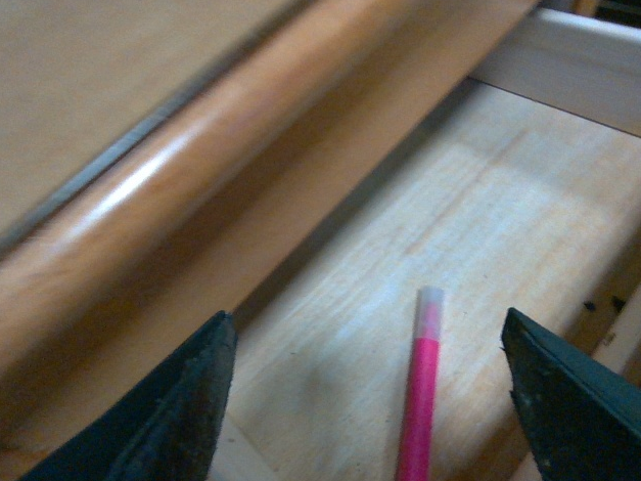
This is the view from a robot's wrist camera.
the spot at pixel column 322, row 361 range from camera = 26.7 centimetres
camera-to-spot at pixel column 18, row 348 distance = 9.3 centimetres
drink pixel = no drink in view
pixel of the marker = column 420, row 401
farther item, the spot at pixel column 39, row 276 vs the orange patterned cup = not visible
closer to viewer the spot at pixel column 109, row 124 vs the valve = no valve in this image
